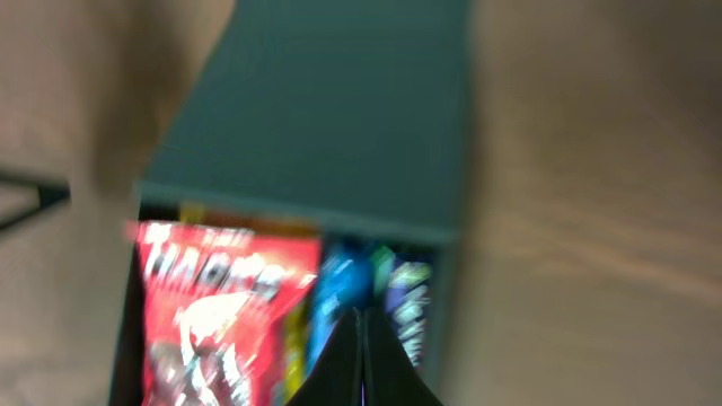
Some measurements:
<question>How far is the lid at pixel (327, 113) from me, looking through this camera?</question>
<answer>Around 28.2 centimetres.</answer>
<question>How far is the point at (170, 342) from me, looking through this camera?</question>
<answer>Around 22.2 centimetres.</answer>
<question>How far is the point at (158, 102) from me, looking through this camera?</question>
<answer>Around 33.1 centimetres.</answer>
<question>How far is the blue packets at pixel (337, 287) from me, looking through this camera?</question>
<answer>Around 21.5 centimetres.</answer>
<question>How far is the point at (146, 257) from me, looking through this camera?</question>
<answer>Around 22.8 centimetres.</answer>
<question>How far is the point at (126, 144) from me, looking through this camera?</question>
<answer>Around 33.3 centimetres.</answer>
